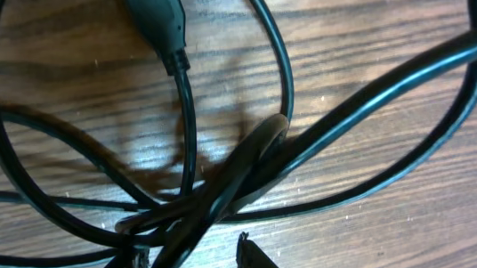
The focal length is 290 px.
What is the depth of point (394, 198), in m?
0.158
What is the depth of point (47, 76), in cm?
9.9
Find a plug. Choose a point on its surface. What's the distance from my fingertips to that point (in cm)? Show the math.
Where the fingertips would meet: pixel (193, 252), depth ≈ 9.5 cm
Plug: pixel (155, 4), depth ≈ 8.9 cm
Ahead = object depth − fingertip depth = 8.9 − 9.5 = -0.6 cm
Right of the fingertips ≈ -1.2 cm
Down from the fingertips ≈ -7.9 cm
Distance = √(ahead² + right² + down²) = √((-0.6)² + (-1.2)² + (-7.9)²) = 8.0 cm
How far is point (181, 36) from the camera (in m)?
0.094
